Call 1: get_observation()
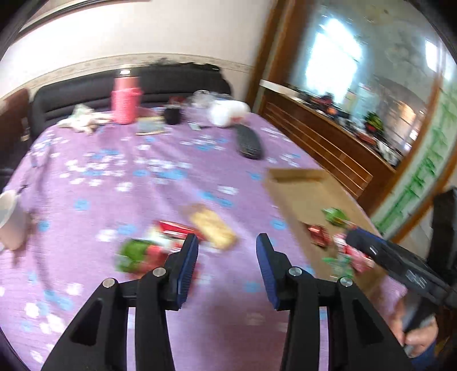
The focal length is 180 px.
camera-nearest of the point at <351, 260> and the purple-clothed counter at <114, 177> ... point at <351, 260>
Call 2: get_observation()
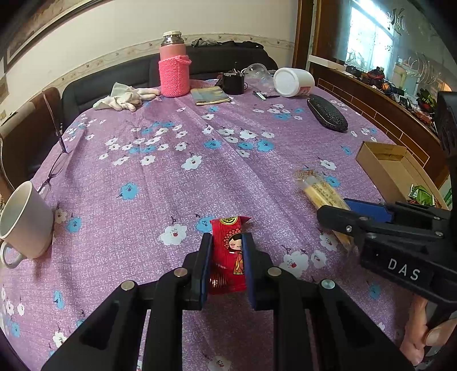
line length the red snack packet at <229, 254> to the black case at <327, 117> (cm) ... 33.1
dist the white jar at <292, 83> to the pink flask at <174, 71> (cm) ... 30.2
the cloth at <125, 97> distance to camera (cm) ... 33.9
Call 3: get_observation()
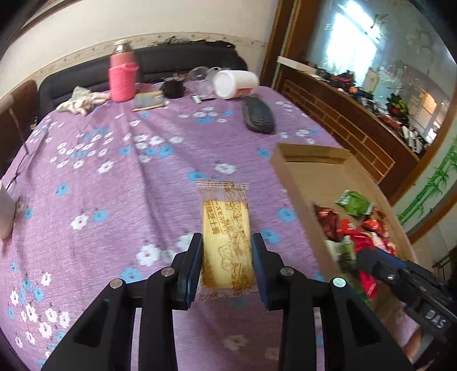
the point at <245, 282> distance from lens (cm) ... 10.2
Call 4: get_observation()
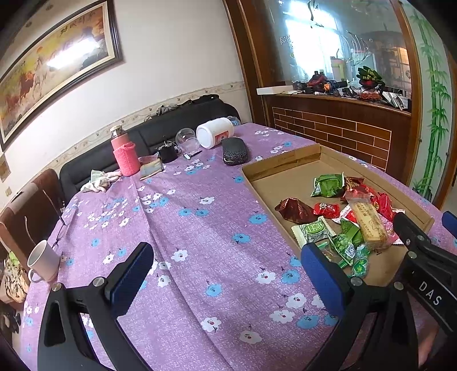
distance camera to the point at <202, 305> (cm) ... 16.6
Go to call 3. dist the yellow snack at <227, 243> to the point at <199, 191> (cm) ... 4.9
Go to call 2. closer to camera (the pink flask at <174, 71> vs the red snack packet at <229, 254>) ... red snack packet
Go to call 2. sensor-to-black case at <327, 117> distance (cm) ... 29.0
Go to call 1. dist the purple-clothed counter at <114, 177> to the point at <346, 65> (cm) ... 147.8
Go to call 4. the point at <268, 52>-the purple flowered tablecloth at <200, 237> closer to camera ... purple flowered tablecloth at <200, 237>
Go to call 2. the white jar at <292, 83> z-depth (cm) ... 37.0
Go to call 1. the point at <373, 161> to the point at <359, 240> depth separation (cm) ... 55.2
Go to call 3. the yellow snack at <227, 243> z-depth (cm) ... 11.6
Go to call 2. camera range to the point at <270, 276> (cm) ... 7.4
